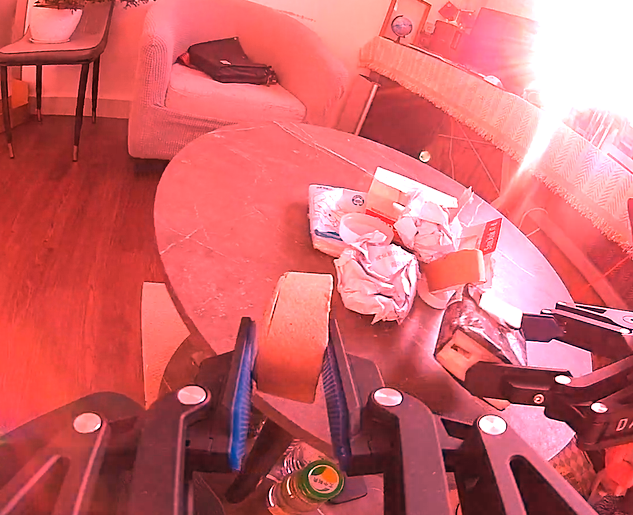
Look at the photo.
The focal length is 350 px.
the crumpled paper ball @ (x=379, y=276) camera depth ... 205 mm
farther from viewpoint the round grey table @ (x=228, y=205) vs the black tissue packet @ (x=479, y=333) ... The round grey table
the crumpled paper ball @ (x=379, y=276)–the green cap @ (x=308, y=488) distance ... 268 mm
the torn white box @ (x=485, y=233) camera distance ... 296 mm
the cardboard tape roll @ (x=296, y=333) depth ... 106 mm
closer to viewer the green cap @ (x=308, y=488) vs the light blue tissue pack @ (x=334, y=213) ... The light blue tissue pack
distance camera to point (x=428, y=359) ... 212 mm
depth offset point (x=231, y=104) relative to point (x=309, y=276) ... 888 mm
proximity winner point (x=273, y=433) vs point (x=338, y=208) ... Point (x=273, y=433)
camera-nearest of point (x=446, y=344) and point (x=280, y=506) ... Point (x=446, y=344)
